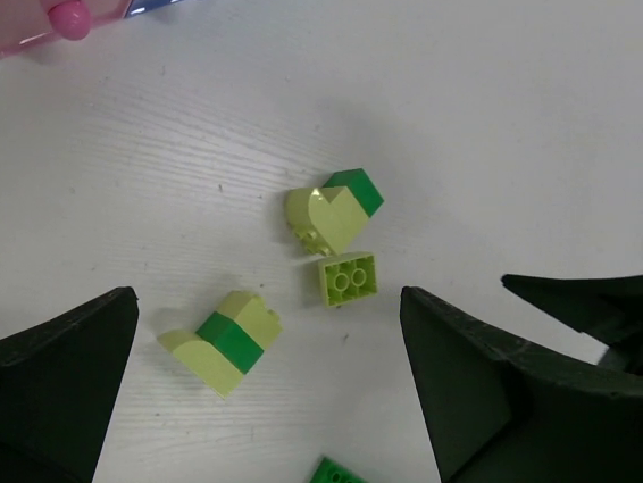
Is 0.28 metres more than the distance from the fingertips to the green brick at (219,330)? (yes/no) Yes.
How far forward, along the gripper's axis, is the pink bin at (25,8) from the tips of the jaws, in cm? 11.9 centimetres.
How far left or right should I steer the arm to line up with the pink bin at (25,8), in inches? 4.1 inches to the left.
